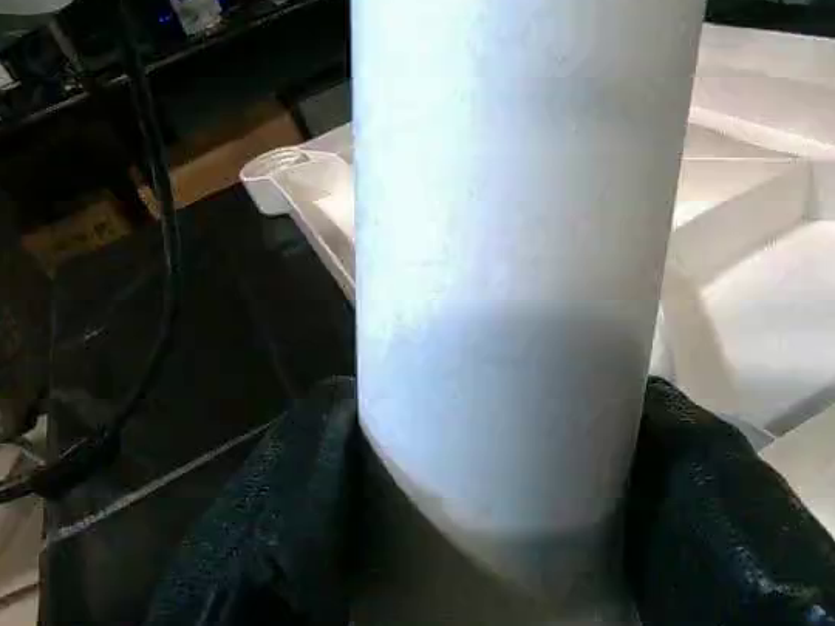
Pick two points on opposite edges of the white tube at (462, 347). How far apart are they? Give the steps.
Physical span ≈ 3.7 cm
Edge pixels: (360, 347), (649, 349)
Apparent span = √((649 − 360)² + (349 − 347)²) = 289 px
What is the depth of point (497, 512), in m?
0.07
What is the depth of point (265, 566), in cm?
6.2
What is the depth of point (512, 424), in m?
0.07
